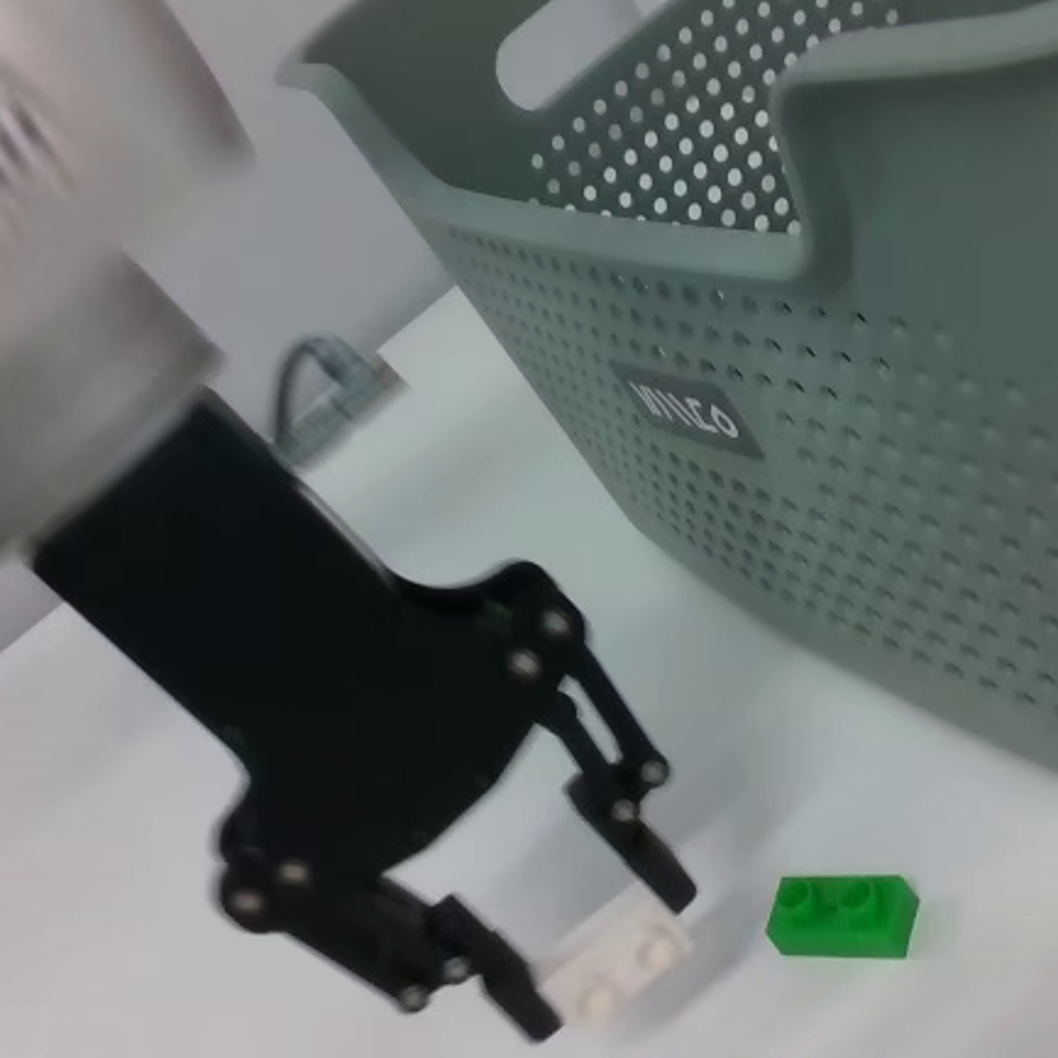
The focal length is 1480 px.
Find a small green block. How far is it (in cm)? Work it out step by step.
Position in the image: (822, 917)
Endpoints: (770, 917), (915, 917)
Apparent span = 915 - 770 = 145 px
Actual span ~ 3.3 cm
Depth = focal length * actual span / apparent span = 1480 * 3.3 / 145 = 33.7 cm
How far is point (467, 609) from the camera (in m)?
0.283
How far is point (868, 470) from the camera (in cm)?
28.8
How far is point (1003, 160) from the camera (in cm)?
19.1
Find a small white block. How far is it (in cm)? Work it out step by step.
Position in the image: (631, 941)
Endpoints: (554, 1005), (668, 912)
Apparent span = sqrt((668 - 554)**2 + (1005 - 912)**2) = 147 px
Actual span ~ 3.2 cm
Depth = focal length * actual span / apparent span = 1480 * 3.2 / 147 = 32.2 cm
